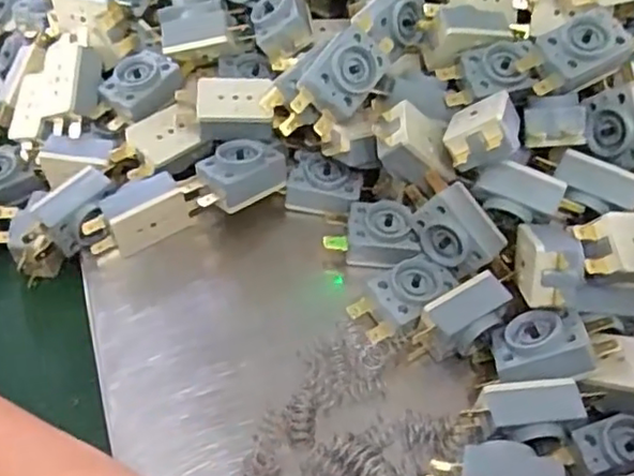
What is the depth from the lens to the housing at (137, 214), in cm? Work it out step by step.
Edge pixels: (82, 233), (178, 185)
Real size across the view ≈ 5.1 cm
Apparent size = √((178 - 82)² + (233 - 185)²) = 107 px
Focal length ≈ 670 px
Depth = focal length · real size / apparent size = 670 · 5.1 / 107 = 31.9 cm
